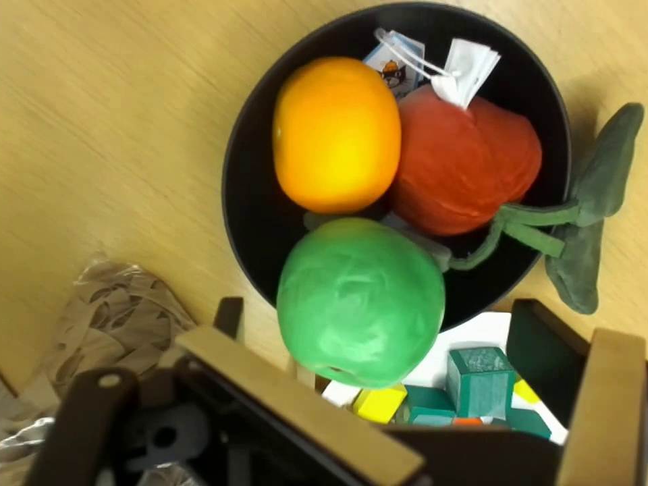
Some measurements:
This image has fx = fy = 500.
Q: How wide does the hand have to open to take the orange near (x=337, y=136)?
(A) 6 cm
(B) 4 cm
(C) 9 cm
(D) 12 cm
A: A
Q: What is the direct line distance between the orange near (x=337, y=136) and the green fruit near (x=361, y=304)?
(A) 4 cm
(B) 7 cm
A: B
